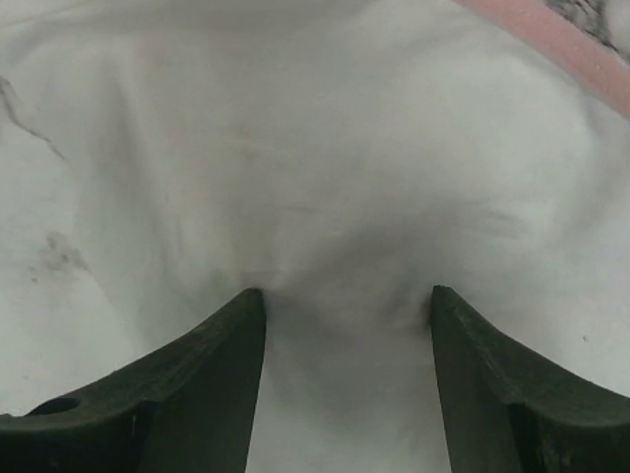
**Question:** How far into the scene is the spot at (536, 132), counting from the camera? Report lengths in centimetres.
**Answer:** Around 13.5 cm

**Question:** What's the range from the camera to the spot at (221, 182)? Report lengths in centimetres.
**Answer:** Around 14.9 cm

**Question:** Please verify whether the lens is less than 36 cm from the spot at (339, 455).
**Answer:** Yes

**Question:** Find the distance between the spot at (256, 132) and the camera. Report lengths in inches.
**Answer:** Around 5.7 in

